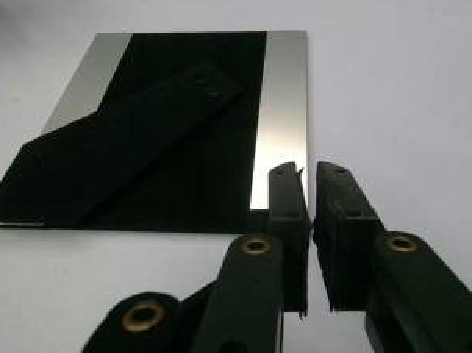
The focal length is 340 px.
Please, the length of the black plate?
A: 9 cm
B: 14 cm
C: 30 cm
D: 21 cm
-> B: 14 cm
